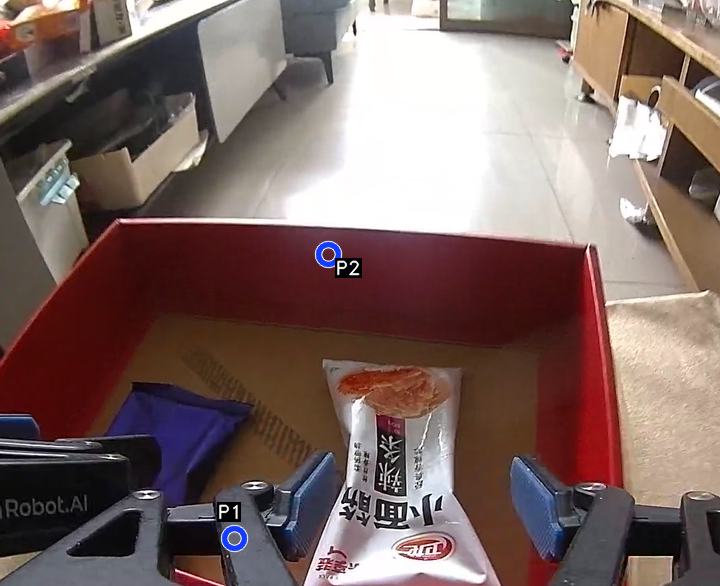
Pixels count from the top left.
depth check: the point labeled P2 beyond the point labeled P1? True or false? True
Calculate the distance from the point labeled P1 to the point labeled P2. ~19.5 cm
